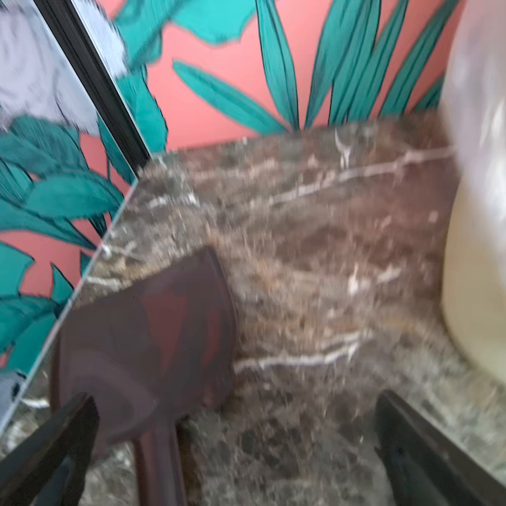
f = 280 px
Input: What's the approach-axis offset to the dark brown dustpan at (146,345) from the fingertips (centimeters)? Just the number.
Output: 12.6
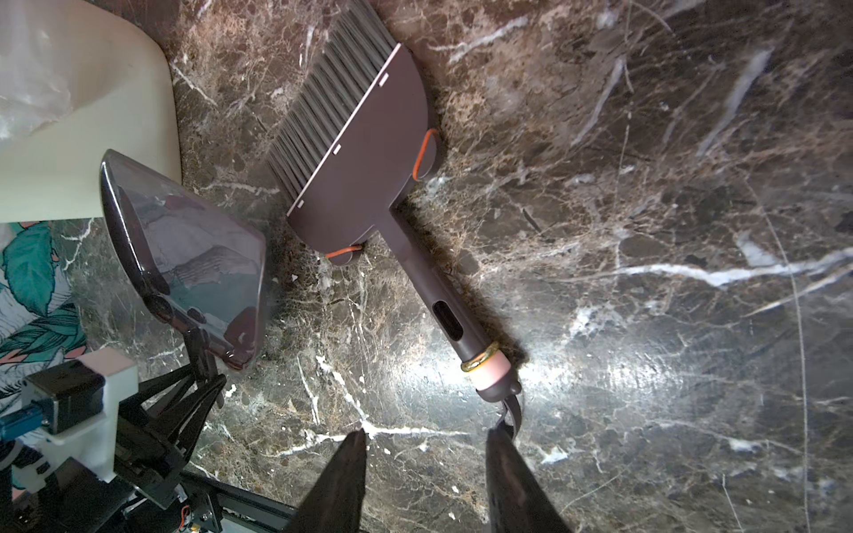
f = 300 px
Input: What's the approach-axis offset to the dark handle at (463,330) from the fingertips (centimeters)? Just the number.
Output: 9.9
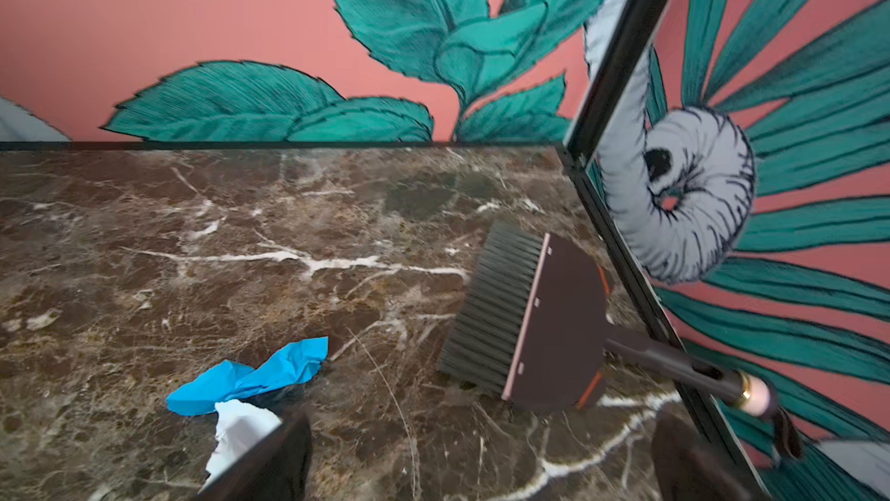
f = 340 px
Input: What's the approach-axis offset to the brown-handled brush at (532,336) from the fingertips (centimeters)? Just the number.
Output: 15.6
